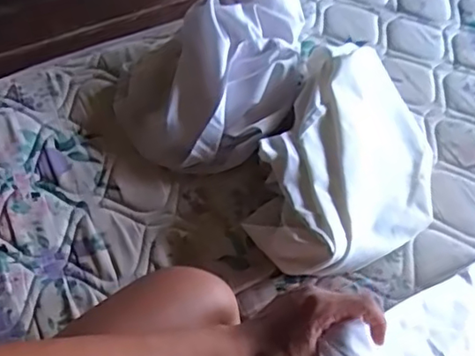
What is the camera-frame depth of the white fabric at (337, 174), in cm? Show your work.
Edge pixels: (341, 45), (340, 273)
Real size across the line of sight ~ 30.4 cm
Apparent size = sqrt((341 - 340)**2 + (273 - 45)**2) = 228 px
Focal length ~ 590 px
Depth = focal length * real size / apparent size = 590 * 30.4 / 228 = 78.7 cm
